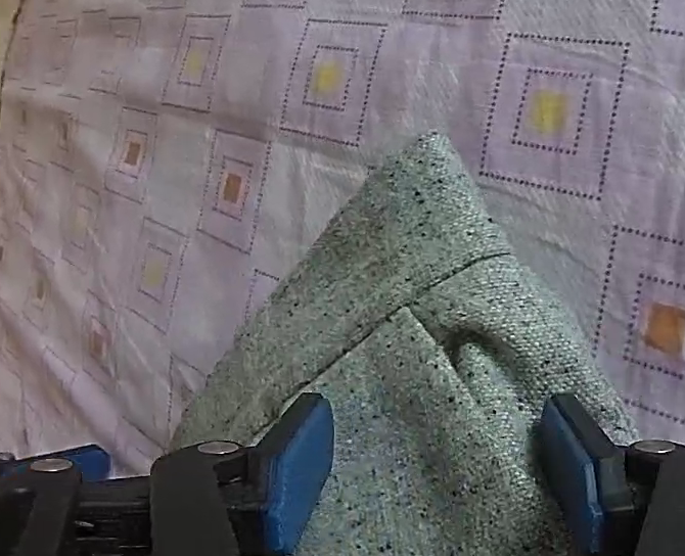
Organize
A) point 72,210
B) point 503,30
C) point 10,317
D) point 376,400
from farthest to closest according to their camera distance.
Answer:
point 10,317
point 72,210
point 503,30
point 376,400

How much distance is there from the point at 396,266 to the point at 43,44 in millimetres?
365

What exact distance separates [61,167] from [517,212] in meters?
0.28

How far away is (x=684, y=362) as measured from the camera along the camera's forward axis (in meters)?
0.15

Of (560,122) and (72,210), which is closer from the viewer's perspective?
(560,122)

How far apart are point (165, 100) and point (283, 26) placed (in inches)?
2.98

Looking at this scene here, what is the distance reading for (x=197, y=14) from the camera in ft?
0.98

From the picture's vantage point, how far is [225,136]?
0.28m

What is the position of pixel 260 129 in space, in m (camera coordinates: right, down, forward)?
(-0.029, -0.052, 0.262)

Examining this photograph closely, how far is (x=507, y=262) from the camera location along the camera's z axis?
161 millimetres

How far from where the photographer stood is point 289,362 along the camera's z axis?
180 mm

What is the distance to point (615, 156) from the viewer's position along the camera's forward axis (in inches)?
6.62

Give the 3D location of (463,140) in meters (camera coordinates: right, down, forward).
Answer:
(0.032, -0.037, 0.200)

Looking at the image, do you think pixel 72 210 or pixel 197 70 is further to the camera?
pixel 72 210

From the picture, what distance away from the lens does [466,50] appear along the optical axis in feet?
0.66

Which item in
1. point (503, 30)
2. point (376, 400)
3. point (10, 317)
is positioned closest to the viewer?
point (376, 400)

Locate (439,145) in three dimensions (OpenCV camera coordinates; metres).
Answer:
(0.025, -0.034, 0.193)

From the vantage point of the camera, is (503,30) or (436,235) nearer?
(436,235)

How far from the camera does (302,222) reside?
0.24 m

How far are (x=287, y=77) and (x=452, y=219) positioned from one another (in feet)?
0.36

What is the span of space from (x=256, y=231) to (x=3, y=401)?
0.872ft

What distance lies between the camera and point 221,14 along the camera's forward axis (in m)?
0.29

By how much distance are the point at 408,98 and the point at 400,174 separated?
4.0 cm
